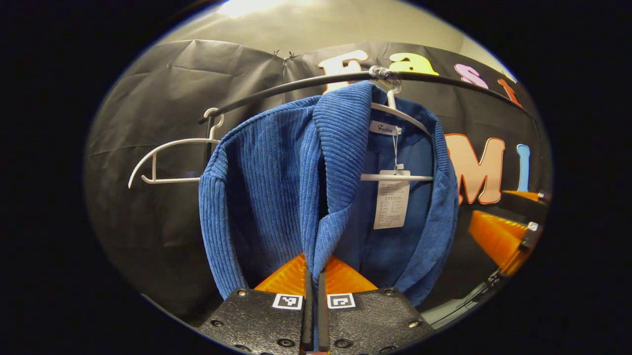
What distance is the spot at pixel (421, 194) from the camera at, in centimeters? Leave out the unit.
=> 18.8
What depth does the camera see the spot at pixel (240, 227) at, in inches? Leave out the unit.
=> 4.9
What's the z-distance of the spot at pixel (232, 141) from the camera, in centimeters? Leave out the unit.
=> 10.8
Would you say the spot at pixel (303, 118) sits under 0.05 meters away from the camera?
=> No
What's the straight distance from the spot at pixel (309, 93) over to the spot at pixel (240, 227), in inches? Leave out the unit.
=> 30.3
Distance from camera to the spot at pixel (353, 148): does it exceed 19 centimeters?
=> No
